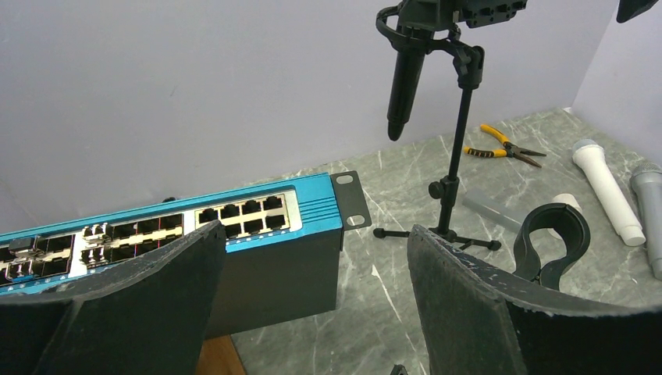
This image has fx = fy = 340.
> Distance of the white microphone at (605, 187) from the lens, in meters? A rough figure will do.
It's roughly 0.57 meters from the lens.
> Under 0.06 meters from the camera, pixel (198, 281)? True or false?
false
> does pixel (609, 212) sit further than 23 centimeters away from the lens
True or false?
true
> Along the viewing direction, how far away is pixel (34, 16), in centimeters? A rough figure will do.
It's 44 centimeters away.
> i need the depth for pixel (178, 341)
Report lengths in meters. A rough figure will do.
Maybe 0.10 meters.
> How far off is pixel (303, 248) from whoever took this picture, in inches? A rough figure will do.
Depth: 9 inches.
